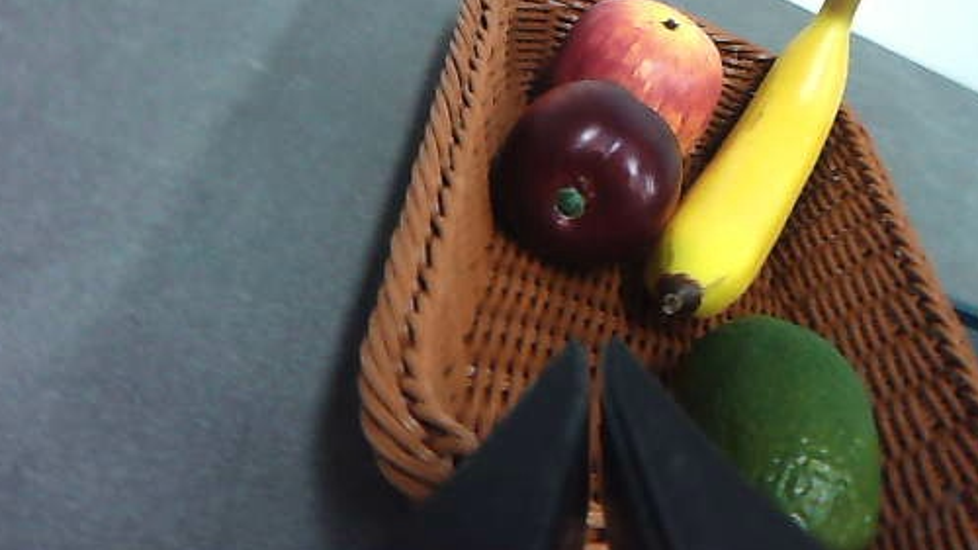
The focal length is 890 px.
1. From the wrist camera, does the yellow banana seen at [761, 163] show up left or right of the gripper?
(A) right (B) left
(A) right
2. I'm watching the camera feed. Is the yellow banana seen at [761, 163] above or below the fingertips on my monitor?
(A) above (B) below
(A) above
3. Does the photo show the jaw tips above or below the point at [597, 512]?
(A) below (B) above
(B) above
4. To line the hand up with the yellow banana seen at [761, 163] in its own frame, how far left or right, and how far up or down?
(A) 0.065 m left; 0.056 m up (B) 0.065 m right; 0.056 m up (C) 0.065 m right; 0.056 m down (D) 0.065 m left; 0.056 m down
(C) 0.065 m right; 0.056 m down
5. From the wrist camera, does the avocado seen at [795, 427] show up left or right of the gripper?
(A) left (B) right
(B) right
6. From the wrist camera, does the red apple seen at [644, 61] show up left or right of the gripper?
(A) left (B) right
(B) right
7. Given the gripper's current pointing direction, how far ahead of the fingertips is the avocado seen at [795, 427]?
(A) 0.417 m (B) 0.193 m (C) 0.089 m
(C) 0.089 m
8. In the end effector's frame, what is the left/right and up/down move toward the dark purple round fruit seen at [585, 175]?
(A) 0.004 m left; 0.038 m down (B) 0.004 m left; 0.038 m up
(A) 0.004 m left; 0.038 m down
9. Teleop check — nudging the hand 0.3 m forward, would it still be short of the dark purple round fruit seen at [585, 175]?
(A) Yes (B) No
(B) No
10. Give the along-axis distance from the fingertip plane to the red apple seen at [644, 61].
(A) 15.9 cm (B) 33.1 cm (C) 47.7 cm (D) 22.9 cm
(D) 22.9 cm
